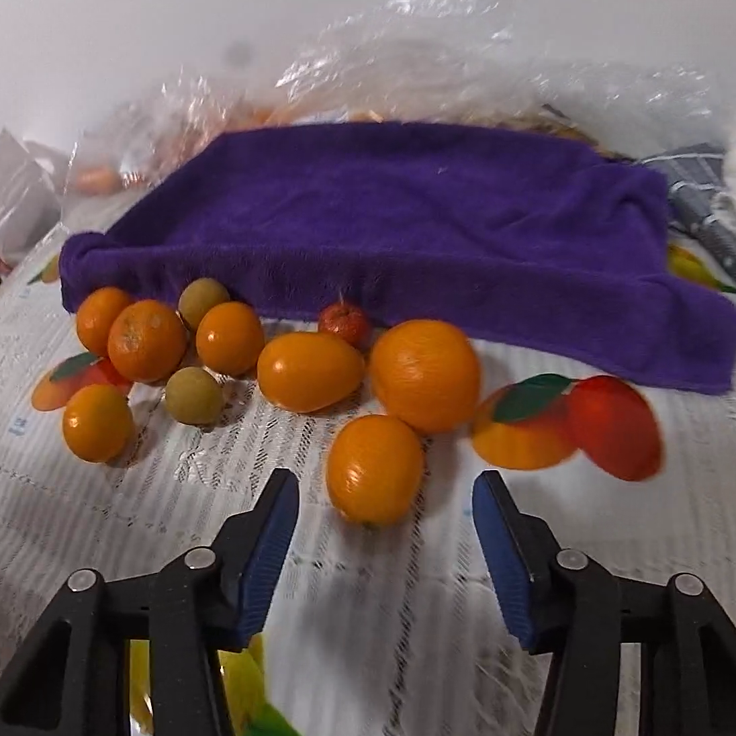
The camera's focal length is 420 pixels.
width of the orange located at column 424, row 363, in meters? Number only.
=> 0.04
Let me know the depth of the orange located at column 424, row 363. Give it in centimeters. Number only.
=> 13
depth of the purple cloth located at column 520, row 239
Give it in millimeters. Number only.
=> 230
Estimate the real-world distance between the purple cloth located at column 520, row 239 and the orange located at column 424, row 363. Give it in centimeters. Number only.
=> 14
